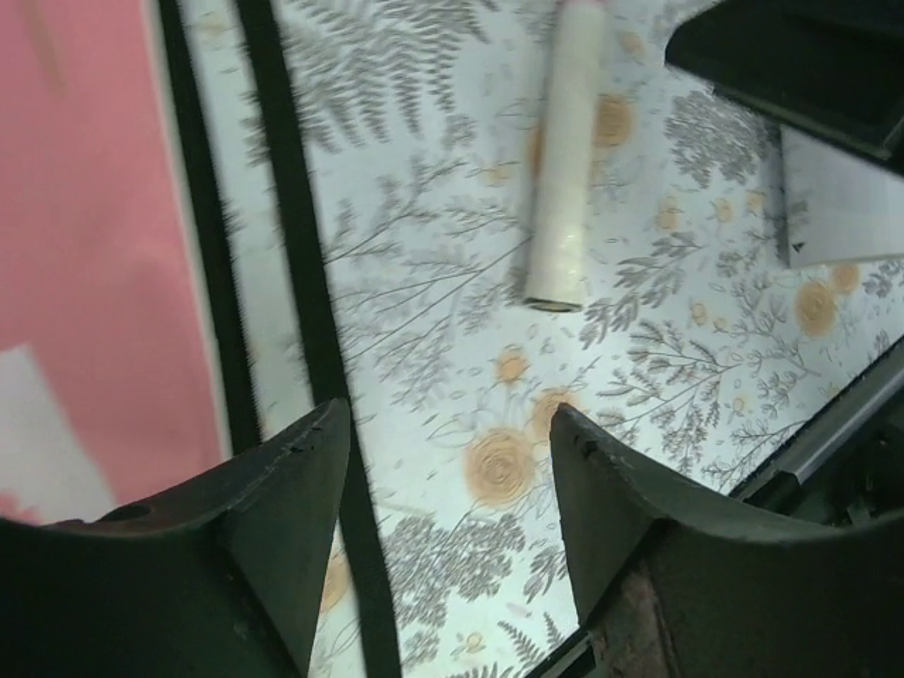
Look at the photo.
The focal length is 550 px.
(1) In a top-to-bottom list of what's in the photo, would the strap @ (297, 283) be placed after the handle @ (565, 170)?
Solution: yes
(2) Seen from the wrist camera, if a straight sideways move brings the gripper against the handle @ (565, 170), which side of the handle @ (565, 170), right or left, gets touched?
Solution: left
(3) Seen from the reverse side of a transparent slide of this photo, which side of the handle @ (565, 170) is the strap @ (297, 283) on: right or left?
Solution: right
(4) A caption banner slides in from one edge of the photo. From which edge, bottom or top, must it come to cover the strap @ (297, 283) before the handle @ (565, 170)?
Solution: bottom
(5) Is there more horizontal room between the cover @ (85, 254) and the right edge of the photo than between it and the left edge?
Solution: yes
